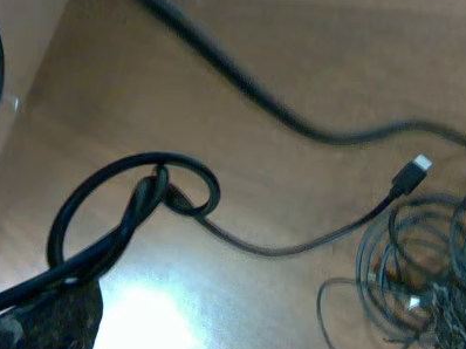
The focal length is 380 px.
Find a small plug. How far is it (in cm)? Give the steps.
Location: (412, 172)
Opposite edges: (391, 195), (427, 159)
Size in pixels = sqrt((427 - 391)^2 + (195 - 159)^2) = 51 px
Physical size ≈ 5.0 cm
Depth = focal length * physical size / size in pixels = 380 * 5.0 / 51 = 37.3 cm
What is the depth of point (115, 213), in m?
0.562
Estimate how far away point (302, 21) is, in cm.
48.5
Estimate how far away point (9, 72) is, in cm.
73.3
